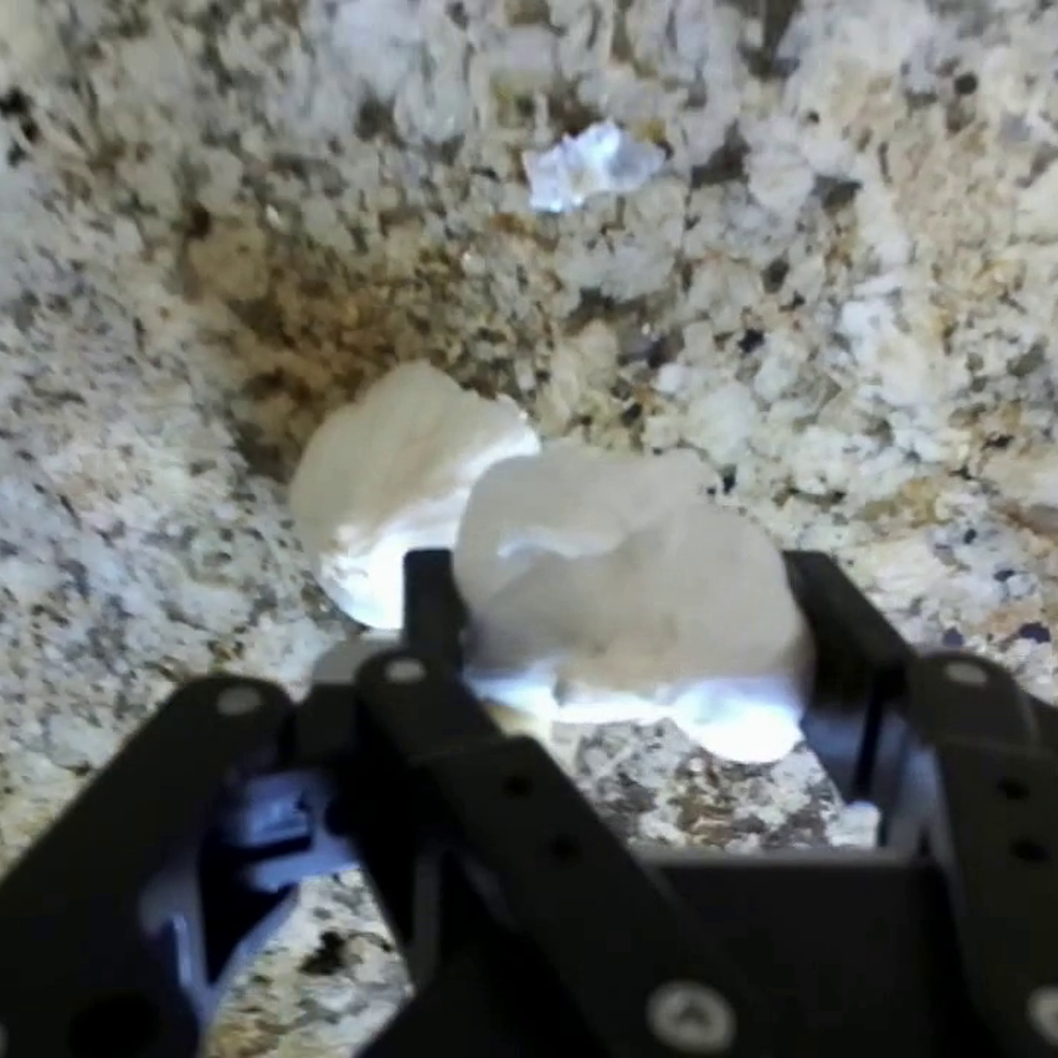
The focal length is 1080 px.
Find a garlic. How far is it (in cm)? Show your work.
Position in the image: (401, 450)
Edge pixels: (318, 579), (465, 391)
Size in pixels = √((465 - 318)² + (579 - 391)²) = 239 px
Actual size ≈ 5.3 cm
Depth = focal length × actual size / size in pixels = 1080 × 5.3 / 239 = 23.9 cm
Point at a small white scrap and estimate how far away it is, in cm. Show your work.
Position in the image: (598, 163)
Edge pixels: (529, 183), (653, 145)
Size in pixels = √((653 - 529)² + (183 - 145)²) = 130 px
Actual size ≈ 2.7 cm
Depth = focal length × actual size / size in pixels = 1080 × 2.7 / 130 = 22.4 cm
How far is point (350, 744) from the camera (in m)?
0.119
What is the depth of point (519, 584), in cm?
14.6
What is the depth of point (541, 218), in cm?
24.1
